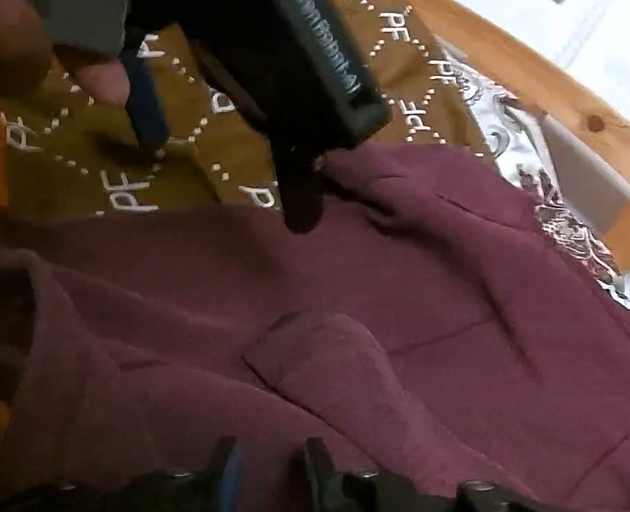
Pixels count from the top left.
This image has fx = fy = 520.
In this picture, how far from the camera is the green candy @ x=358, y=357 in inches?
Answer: I can't tell, because I don't see any green candy.
At which pixel can you see the sweatshirt, and how far away, in inches?
Answer: x=407, y=346, 11.3 in
Estimate the distance that separates the surface at x=262, y=292 and the surface at x=376, y=217. (in inches)
Answer: I'd say 5.0 in.
